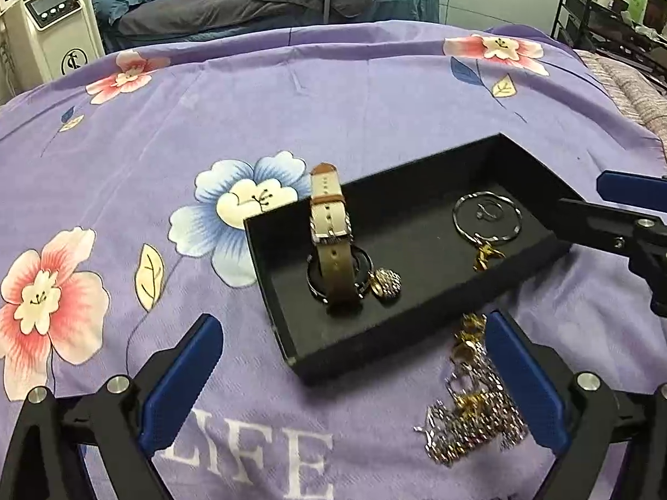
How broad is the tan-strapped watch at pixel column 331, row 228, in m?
0.019 meters.
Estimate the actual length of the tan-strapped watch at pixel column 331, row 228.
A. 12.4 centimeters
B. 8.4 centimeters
B.
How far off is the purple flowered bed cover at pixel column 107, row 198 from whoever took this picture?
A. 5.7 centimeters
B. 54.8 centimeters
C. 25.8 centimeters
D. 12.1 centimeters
C.
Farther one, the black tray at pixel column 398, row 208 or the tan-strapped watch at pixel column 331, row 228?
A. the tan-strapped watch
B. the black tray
B.
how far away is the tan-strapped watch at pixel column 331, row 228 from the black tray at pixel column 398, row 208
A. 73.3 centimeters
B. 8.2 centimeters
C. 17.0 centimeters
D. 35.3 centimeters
B.
